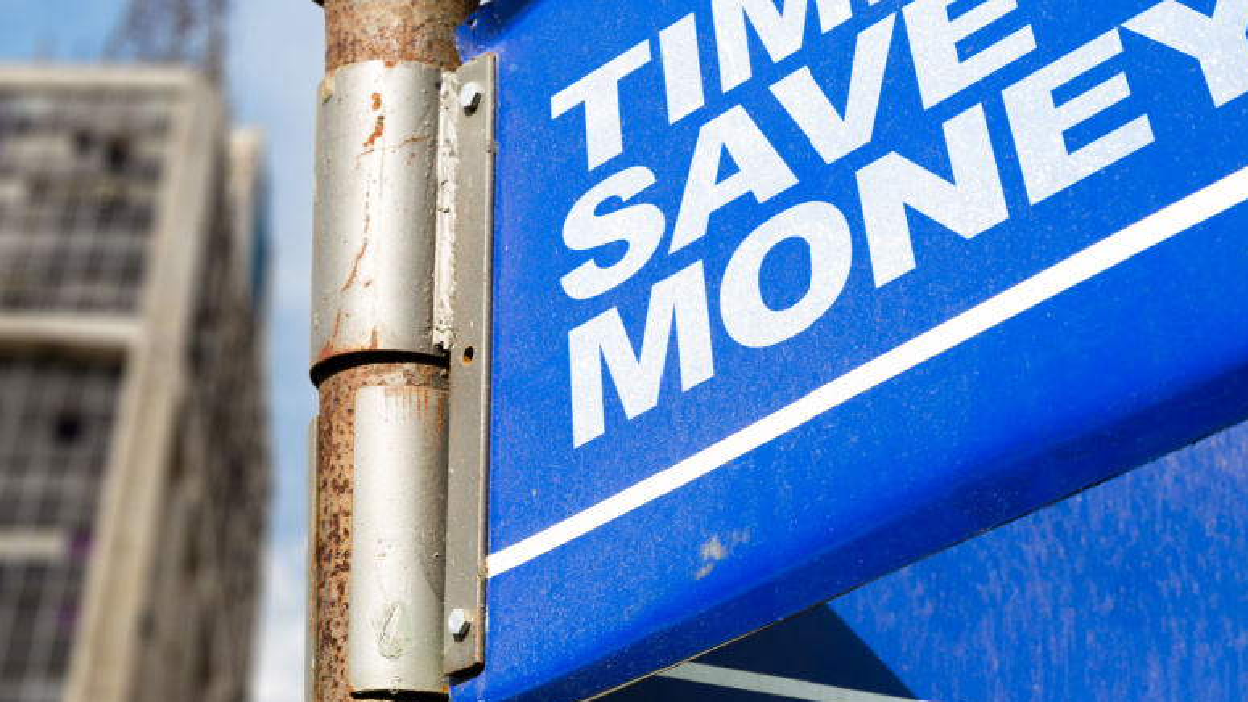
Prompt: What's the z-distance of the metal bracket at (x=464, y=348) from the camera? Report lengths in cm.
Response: ~84.6 centimeters.

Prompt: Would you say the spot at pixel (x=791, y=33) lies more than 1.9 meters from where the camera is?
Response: No.

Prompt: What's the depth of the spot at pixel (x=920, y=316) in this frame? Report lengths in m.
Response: ~0.739 meters.

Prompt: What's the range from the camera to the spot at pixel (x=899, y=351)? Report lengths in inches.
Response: ~29.1 inches.

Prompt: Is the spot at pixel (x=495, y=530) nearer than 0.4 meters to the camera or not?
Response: No.

